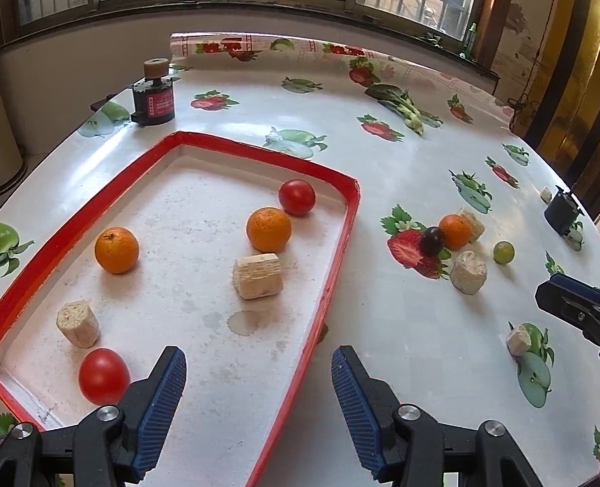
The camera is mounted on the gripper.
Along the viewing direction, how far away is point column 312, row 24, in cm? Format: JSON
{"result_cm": 111.2}

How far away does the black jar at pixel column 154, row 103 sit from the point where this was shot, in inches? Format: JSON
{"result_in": 13.8}

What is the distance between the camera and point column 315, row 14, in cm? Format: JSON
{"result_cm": 107.8}

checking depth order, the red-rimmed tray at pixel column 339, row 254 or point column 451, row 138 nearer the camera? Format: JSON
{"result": "red-rimmed tray at pixel column 339, row 254"}

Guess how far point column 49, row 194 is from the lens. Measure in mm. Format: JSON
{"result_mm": 244}

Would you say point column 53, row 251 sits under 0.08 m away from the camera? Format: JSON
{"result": false}

